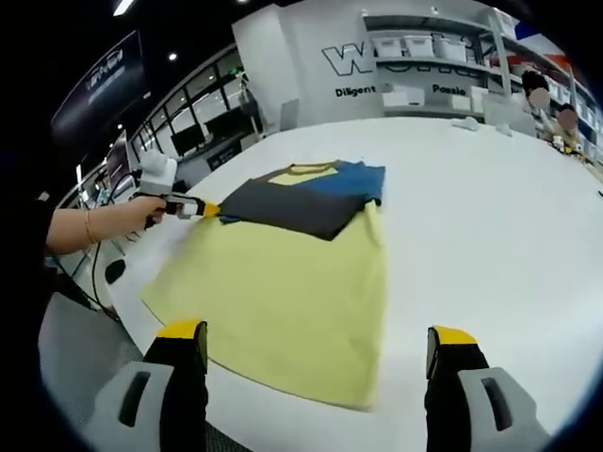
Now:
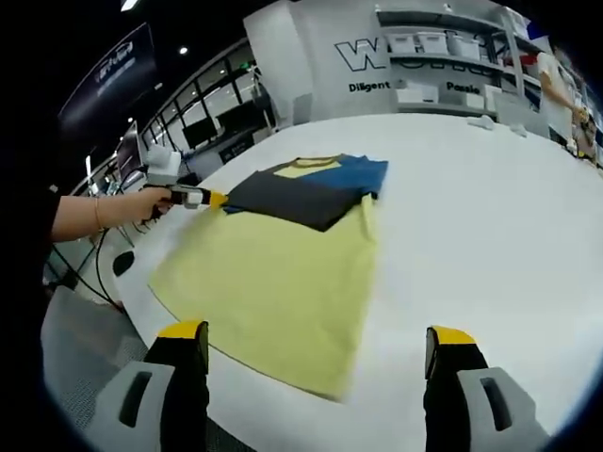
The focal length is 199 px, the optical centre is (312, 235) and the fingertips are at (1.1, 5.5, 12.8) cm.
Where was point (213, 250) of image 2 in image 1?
[210, 260]
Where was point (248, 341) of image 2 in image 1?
[251, 353]
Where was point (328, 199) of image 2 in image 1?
[331, 207]
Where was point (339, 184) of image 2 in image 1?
[340, 191]
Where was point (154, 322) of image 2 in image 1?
[150, 333]
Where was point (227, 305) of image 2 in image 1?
[227, 317]
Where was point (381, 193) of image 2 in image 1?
[383, 199]
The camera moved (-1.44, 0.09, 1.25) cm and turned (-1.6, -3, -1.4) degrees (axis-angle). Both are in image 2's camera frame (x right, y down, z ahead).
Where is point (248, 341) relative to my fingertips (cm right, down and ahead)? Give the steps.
In image 1: (251, 353)
Lens distortion: too large to triangulate
Depth by eye ~ 15.9 cm
Right of the camera ~ -6.0 cm
Down from the camera ~ 9.8 cm
From the fingertips = (right, down, depth) - fingertips = (-6.0, 9.8, 15.9) - (1.1, 5.5, 12.8) = (-7.1, 4.3, 3.1) cm
Would closing now pinch that exact spot? no
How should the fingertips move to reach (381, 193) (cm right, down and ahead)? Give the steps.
In image 1: (383, 199)
Lens distortion: too large to triangulate
Depth by eye ~ 28.6 cm
Right of the camera ~ 10.4 cm
Down from the camera ~ -6.5 cm
From the fingertips = (right, down, depth) - fingertips = (10.4, -6.5, 28.6) - (1.1, 5.5, 12.8) = (9.3, -12.0, 15.8) cm
Would closing now pinch that exact spot? no
